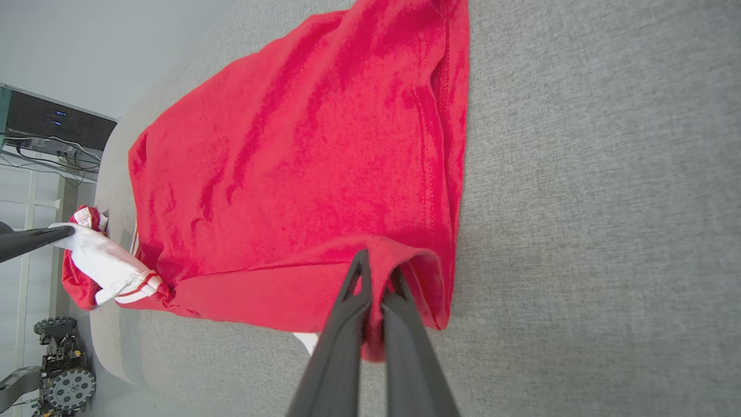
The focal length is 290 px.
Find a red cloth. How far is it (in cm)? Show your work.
Position in the image: (297, 165)
Edges: (290, 330), (302, 24)
Size in the image = sqrt((302 - 290)^2 + (330 - 24)^2) = 306 px
True size: about 21.6 cm
Depth = focal length * true size / size in the image = 290 * 21.6 / 306 = 20.5 cm
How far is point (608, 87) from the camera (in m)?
0.12
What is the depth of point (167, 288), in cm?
27.6
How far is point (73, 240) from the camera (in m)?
0.28
